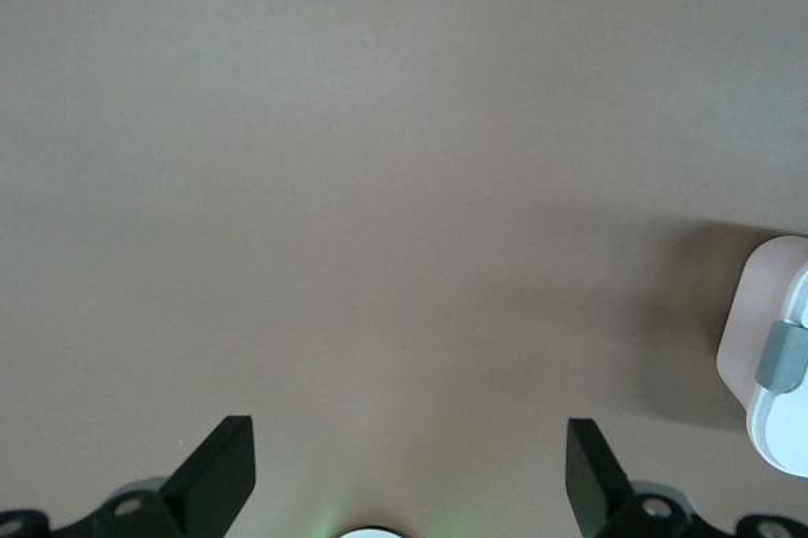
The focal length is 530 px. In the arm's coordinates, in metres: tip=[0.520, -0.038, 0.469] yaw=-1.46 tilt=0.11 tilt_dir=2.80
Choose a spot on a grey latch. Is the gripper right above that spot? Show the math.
Grey latch: at (788, 350)
Spot straight below the gripper: (453, 224)
Error right in the image ≈ 0.304 m
Error up in the image ≈ -0.095 m
Image right, in the arm's axes = (cos(yaw), sin(yaw)) = (cos(-1.46), sin(-1.46)) = (0.111, -0.994)
Image up, in the arm's axes = (-sin(yaw), cos(yaw)) = (0.994, 0.111)
Move = error right × image right + error up × image up = 0.304 × (0.111, -0.994) + (-0.095) × (0.994, 0.111) = (-0.061, -0.313) m
New position = tip + move = (0.520, -0.038) + (-0.061, -0.313) = (0.459, -0.351) m
Length of the move = √((-0.061)² + (-0.313)²) = 0.319 m
Lined up (within 0.02 m)? 0.319 ≥ 0.02, so no
